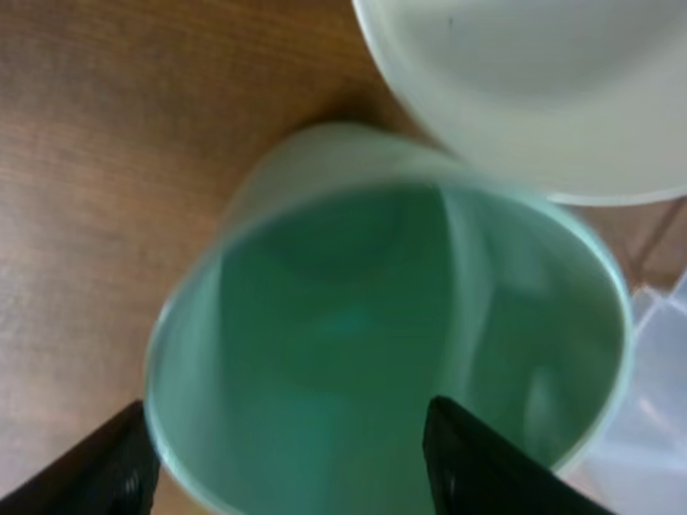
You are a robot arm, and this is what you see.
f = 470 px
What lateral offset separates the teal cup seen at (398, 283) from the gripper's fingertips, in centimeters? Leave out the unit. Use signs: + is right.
3.2
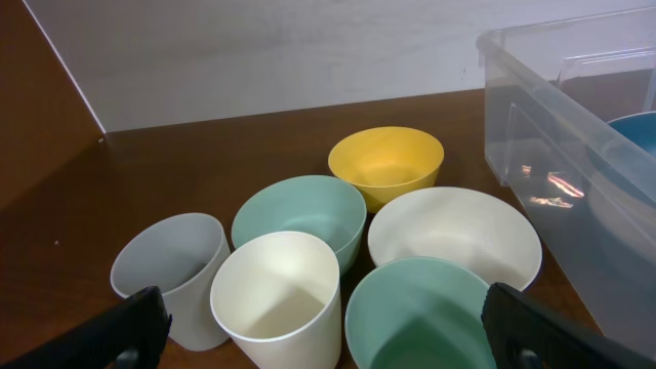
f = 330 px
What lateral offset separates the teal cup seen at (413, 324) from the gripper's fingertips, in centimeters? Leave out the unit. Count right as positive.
5.5
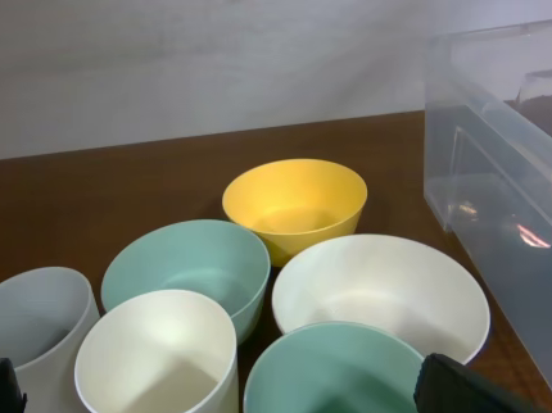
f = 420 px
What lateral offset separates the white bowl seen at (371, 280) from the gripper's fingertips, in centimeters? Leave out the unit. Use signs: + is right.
10.5
